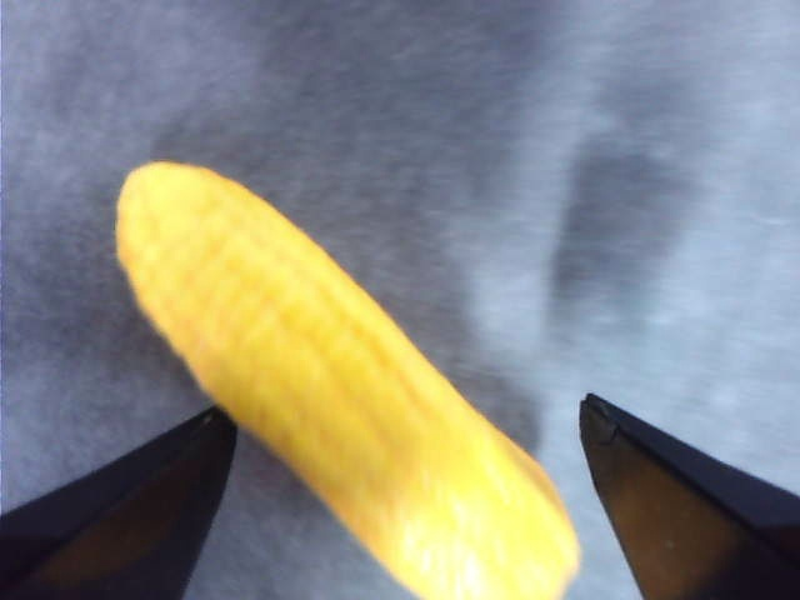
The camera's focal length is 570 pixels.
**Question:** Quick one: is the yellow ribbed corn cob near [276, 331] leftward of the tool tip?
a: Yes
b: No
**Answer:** a

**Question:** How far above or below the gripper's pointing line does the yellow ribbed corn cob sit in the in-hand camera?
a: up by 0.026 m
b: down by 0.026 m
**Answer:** a

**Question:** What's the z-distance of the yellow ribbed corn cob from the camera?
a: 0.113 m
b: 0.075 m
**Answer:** a

